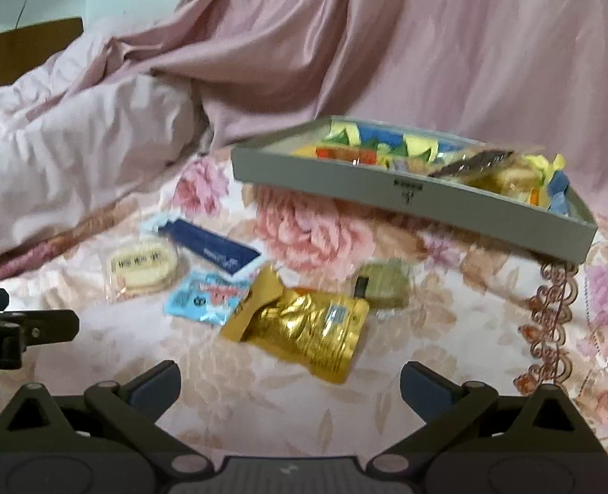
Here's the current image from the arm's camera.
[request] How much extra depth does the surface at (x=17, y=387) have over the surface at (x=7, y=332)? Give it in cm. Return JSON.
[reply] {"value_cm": 7.5}
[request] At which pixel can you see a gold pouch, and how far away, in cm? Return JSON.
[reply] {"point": [305, 330], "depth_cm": 22.8}
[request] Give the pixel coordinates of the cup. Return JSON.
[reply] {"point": null}
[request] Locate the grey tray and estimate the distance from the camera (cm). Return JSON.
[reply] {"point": [379, 188], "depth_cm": 27.6}
